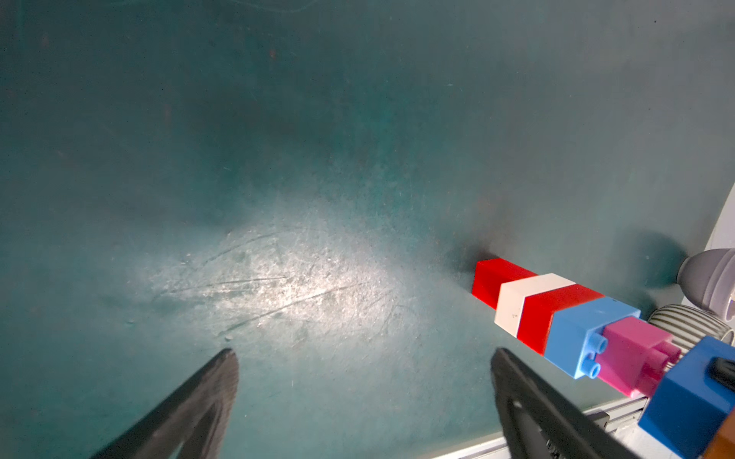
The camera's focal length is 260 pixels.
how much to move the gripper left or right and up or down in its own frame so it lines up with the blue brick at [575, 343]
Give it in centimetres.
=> 12.8 centimetres right / 4.2 centimetres down
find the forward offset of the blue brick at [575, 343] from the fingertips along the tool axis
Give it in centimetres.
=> approximately 4.6 centimetres
